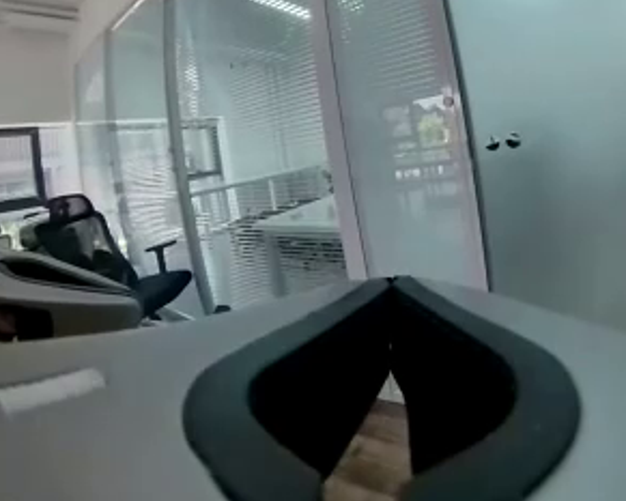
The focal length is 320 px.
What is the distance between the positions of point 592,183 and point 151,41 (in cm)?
221.1

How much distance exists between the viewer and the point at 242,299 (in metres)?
1.748

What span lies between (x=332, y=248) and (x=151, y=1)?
1.780 meters

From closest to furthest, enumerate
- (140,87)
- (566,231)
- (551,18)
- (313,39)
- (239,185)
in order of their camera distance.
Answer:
1. (551,18)
2. (566,231)
3. (313,39)
4. (239,185)
5. (140,87)

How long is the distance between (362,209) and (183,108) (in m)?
1.104

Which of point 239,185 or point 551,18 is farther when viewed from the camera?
point 239,185

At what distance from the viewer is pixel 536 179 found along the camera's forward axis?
0.708m

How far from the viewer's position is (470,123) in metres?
0.758

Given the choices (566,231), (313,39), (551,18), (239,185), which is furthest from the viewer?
(239,185)

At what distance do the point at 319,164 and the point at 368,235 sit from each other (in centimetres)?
29.6

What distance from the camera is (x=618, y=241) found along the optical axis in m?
0.632

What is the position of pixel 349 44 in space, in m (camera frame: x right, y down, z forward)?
(0.090, -0.632, 0.875)

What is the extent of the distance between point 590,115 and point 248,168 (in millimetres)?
1240

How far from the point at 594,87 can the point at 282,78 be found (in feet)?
3.327

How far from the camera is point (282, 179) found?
1.252m

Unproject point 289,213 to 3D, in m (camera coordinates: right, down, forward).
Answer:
(-0.093, -0.137, 1.296)

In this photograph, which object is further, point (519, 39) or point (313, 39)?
point (313, 39)

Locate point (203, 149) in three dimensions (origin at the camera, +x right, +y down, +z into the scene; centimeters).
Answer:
(-53.9, -44.9, 153.6)

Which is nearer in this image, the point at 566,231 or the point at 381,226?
the point at 566,231

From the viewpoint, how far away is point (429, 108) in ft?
2.638

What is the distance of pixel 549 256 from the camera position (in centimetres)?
76.6

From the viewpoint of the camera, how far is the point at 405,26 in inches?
29.27

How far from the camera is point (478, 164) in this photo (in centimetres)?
79.3
